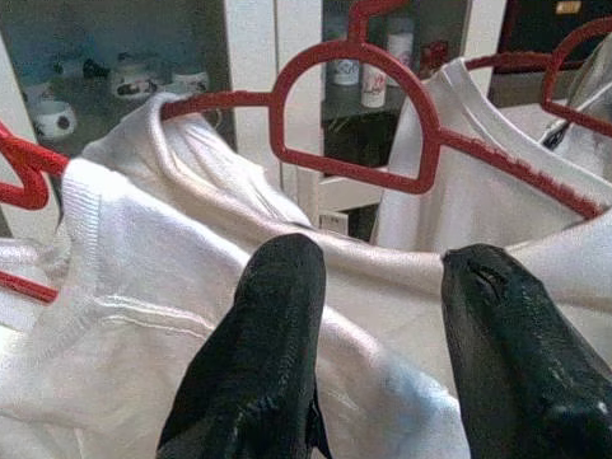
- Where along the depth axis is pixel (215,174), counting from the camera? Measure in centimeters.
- The depth is 24.4 cm.
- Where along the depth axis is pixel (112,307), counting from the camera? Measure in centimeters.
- The depth is 16.9 cm.
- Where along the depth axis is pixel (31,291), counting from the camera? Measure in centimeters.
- The depth is 19.4 cm.
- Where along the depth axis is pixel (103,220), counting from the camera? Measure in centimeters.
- The depth is 15.5 cm.
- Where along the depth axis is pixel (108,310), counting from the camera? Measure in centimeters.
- The depth is 17.0 cm.
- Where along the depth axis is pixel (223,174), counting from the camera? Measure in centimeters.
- The depth is 24.4 cm.
